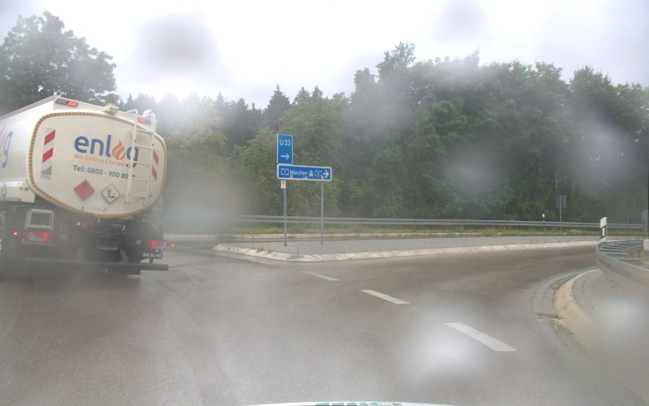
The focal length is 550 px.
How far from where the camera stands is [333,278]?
18.1 m

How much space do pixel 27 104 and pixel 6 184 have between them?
1.25 meters

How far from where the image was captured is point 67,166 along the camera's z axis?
8.88 meters

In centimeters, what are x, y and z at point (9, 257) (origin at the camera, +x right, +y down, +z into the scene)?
(-496, 86, 847)

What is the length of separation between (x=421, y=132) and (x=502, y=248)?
17627 millimetres

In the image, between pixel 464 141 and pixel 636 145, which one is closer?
pixel 464 141

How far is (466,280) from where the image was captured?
12.0 meters

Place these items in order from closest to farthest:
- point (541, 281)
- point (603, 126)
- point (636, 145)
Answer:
point (541, 281) < point (603, 126) < point (636, 145)

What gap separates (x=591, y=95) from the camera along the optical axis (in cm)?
4141

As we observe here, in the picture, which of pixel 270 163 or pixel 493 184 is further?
pixel 493 184

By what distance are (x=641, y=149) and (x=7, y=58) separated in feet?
158

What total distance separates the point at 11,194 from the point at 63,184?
2.46 ft

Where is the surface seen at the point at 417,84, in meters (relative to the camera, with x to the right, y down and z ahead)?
(6.46, -8.16, 40.41)

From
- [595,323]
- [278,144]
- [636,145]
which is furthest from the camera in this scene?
[636,145]

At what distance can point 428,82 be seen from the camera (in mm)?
39576

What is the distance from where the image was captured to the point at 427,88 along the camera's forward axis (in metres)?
40.2

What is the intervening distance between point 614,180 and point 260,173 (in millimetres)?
39934

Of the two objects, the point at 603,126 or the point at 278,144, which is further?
the point at 603,126

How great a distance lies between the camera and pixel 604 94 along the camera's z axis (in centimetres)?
4202

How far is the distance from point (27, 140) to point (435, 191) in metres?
31.2

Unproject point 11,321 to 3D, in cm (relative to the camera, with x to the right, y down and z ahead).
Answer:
(-478, 174, 821)

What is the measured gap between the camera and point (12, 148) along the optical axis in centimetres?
859

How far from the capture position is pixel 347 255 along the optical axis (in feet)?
51.6
